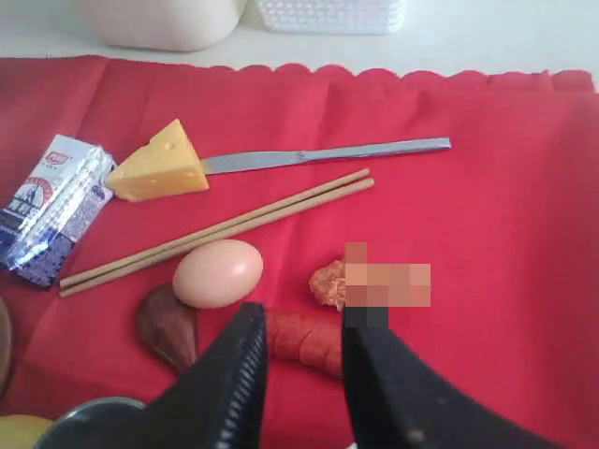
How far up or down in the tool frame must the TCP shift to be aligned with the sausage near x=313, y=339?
down: 9.2 cm
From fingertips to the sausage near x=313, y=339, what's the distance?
15.4 cm
